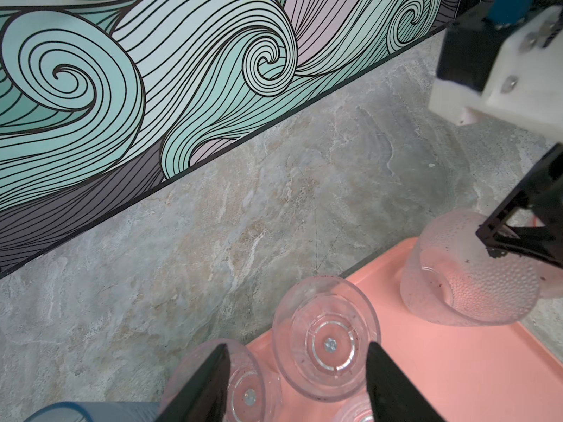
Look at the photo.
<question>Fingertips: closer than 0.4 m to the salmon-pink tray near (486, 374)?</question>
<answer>yep</answer>
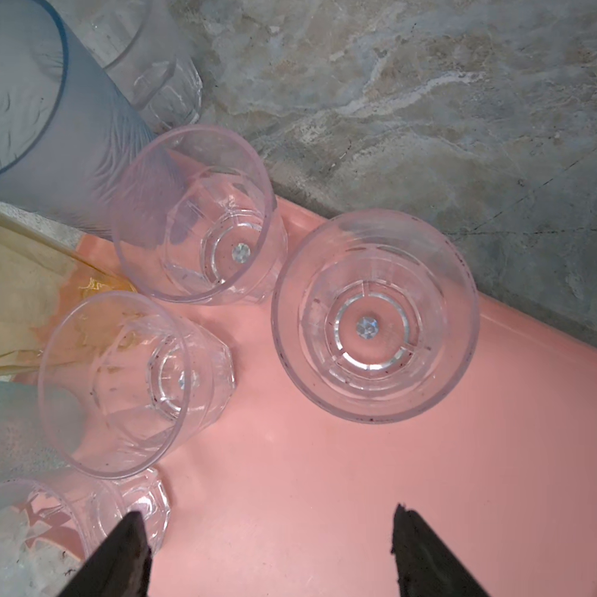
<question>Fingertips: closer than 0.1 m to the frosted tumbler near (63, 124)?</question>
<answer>nope</answer>
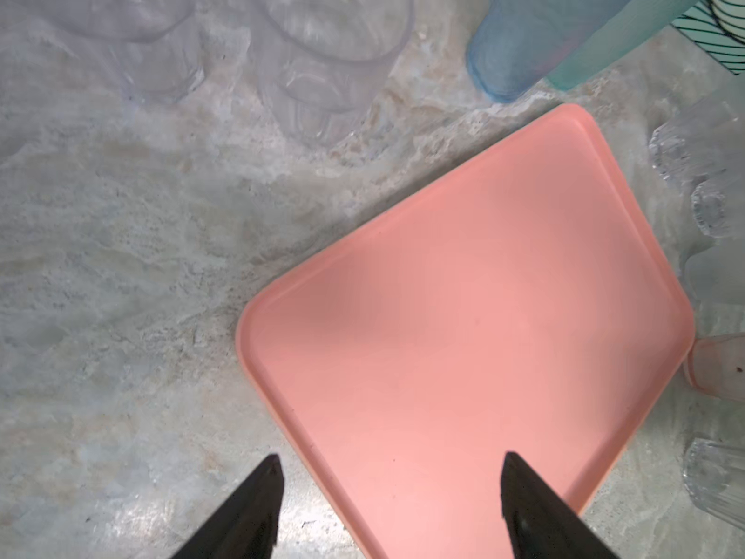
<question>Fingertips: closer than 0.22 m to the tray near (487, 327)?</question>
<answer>yep</answer>
